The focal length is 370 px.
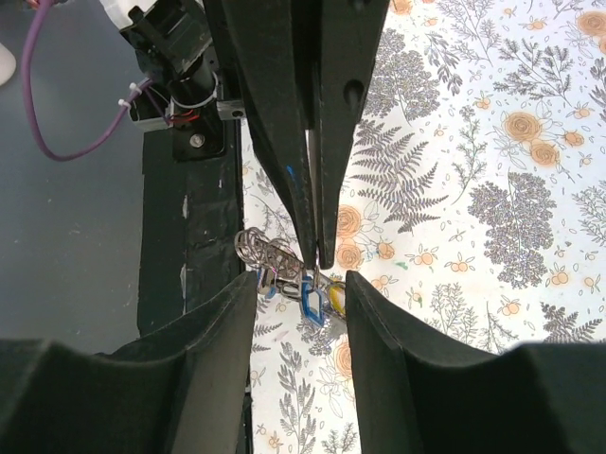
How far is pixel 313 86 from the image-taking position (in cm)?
14.3

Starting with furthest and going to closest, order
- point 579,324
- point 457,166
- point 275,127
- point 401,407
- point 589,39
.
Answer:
1. point 589,39
2. point 457,166
3. point 579,324
4. point 275,127
5. point 401,407

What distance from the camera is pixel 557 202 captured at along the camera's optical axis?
39.5 centimetres

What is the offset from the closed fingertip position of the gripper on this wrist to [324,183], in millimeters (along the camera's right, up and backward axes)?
(10, 39, -5)

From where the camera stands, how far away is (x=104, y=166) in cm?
48.8

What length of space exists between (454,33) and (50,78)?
587 mm

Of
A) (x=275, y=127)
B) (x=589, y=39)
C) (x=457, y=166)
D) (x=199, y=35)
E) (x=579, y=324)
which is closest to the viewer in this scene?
(x=275, y=127)

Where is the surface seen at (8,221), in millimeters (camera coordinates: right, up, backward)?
(-386, 12, -480)

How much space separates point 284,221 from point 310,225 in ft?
0.872

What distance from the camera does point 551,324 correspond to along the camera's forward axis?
35.6 cm

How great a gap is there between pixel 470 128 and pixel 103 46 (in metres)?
0.542

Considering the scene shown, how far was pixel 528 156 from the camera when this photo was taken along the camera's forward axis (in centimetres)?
41.6

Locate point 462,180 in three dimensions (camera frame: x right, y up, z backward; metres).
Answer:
(0.179, 0.057, -0.417)

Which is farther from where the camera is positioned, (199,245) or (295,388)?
(199,245)

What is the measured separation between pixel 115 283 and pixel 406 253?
1.090ft

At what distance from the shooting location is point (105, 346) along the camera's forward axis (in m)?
0.407

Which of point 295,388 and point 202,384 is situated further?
point 295,388

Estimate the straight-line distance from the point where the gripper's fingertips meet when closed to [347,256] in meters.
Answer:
0.260

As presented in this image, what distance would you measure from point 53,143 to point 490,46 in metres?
0.602

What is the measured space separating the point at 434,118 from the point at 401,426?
442 millimetres

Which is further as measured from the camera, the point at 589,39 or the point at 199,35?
the point at 589,39

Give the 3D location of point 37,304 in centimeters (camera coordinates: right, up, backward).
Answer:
(-31.5, -8.7, -43.6)

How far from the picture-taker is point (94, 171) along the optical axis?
48.8 cm

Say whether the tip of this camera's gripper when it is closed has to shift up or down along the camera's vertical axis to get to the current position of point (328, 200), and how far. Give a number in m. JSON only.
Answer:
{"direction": "up", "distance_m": 0.032}

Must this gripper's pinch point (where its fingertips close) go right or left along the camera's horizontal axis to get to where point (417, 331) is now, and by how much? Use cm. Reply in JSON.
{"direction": "right", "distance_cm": 2.8}

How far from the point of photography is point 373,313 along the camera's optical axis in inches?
3.82

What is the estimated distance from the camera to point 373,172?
0.434 meters
